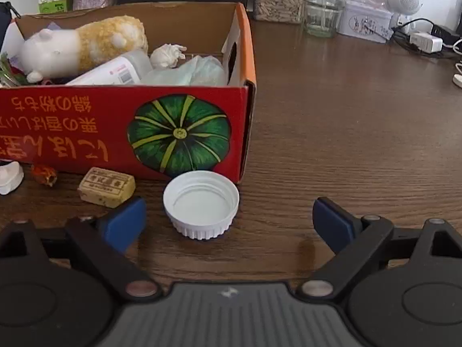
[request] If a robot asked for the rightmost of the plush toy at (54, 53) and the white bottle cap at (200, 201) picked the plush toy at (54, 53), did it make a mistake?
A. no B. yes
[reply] B
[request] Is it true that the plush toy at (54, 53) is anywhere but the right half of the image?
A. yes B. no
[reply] A
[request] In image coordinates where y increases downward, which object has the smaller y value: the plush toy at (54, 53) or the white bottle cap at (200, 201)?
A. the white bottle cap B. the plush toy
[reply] B
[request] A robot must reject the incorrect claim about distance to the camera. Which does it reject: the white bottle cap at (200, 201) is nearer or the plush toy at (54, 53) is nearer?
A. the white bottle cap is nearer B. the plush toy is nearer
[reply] B
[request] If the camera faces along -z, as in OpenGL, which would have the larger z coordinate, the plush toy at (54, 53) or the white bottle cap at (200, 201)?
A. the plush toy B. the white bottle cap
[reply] B
